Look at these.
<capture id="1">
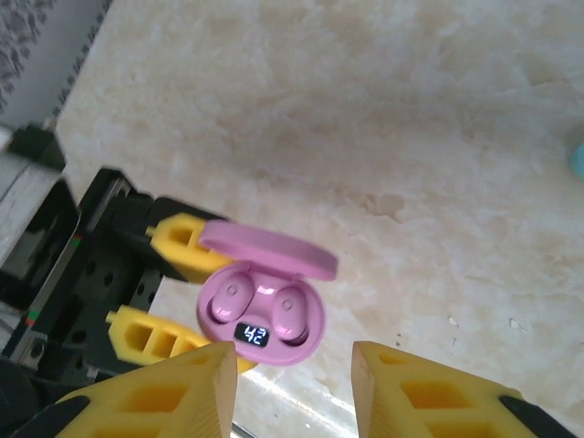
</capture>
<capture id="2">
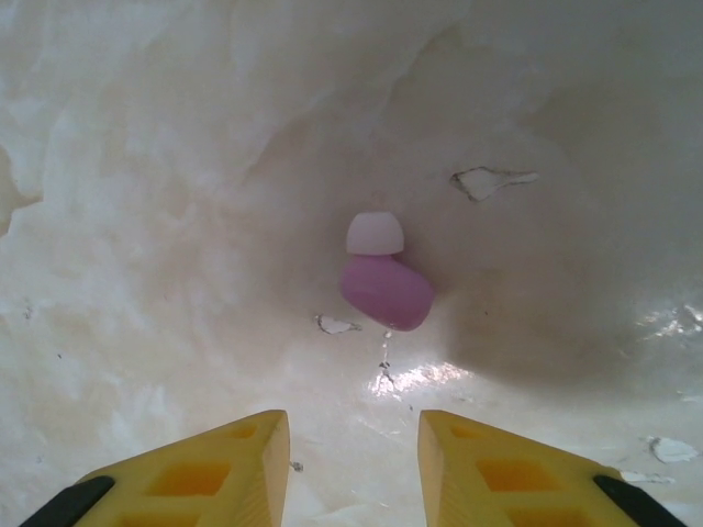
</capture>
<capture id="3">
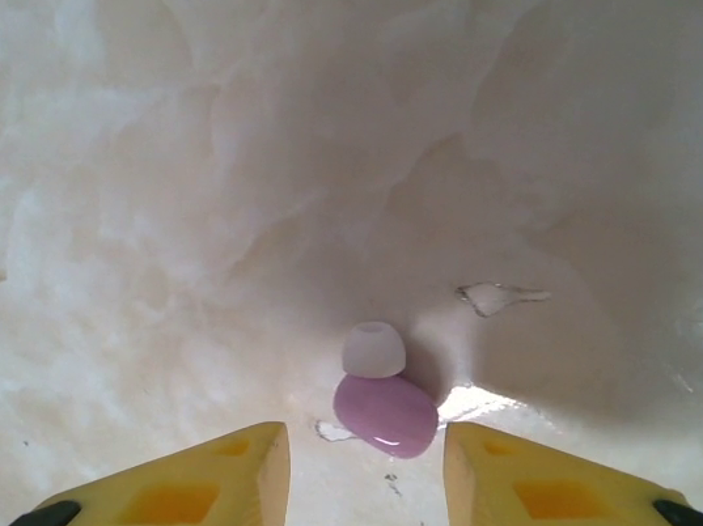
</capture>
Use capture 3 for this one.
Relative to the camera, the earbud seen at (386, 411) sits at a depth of 102 millimetres.
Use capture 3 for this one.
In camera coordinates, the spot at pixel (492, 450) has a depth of 80 millimetres.
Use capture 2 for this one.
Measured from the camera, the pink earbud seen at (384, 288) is 97 millimetres away.
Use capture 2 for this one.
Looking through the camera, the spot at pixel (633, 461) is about 98 millimetres away.
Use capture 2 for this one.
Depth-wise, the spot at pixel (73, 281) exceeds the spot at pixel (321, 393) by 22 millimetres.
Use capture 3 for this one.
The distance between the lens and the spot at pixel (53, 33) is 113 millimetres.
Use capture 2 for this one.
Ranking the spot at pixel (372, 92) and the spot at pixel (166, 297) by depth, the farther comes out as the spot at pixel (166, 297).
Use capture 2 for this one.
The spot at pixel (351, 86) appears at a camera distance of 92 millimetres.
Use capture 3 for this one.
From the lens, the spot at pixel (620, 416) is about 94 millimetres away.
